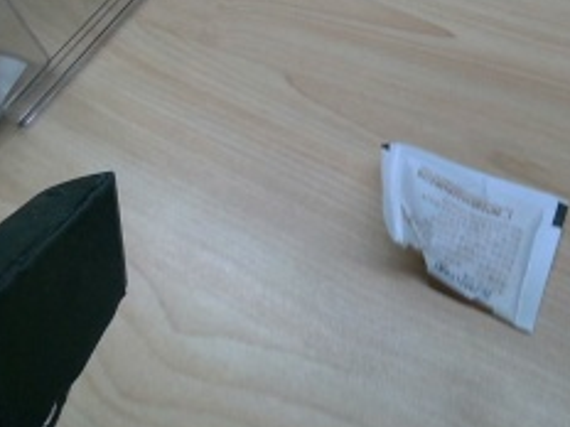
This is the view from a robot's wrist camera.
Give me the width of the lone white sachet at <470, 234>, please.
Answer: Roughly 5.9 centimeters.
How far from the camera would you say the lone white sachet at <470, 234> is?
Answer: Roughly 17.7 centimeters.
